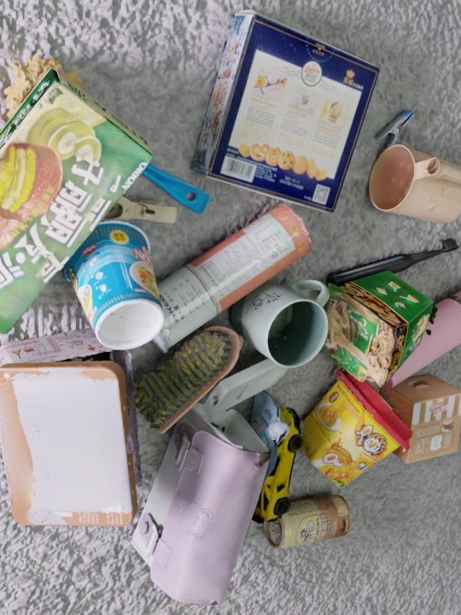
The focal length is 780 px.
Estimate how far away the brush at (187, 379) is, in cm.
91.0
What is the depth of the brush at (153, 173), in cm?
81.8
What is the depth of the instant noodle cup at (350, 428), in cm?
105.1
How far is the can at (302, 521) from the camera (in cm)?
109.0
